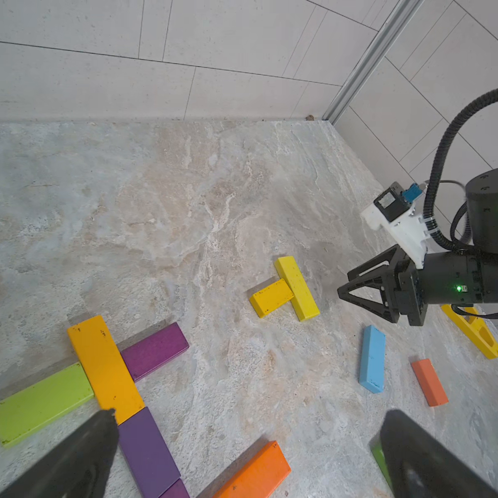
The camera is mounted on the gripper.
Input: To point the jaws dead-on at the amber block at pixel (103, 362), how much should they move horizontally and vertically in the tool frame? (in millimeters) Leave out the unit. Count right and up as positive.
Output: [-126, -91]
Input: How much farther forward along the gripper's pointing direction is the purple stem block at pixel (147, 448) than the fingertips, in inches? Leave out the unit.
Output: 2.9
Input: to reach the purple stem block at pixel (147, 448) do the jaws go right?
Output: no
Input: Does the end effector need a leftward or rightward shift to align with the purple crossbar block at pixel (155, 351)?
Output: left
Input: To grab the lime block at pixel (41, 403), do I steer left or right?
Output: left
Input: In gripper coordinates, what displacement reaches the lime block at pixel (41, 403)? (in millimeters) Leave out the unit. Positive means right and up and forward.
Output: [-157, -94, 79]
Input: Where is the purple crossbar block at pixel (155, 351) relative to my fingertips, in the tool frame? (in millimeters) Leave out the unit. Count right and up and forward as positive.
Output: [-90, -100, 135]
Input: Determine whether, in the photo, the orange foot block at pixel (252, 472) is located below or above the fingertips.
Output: below
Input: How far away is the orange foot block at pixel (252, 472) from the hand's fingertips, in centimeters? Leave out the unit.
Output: 19.7
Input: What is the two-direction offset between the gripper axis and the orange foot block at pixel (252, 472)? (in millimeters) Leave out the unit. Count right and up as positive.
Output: [1, -180]
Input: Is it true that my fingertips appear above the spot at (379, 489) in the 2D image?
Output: yes
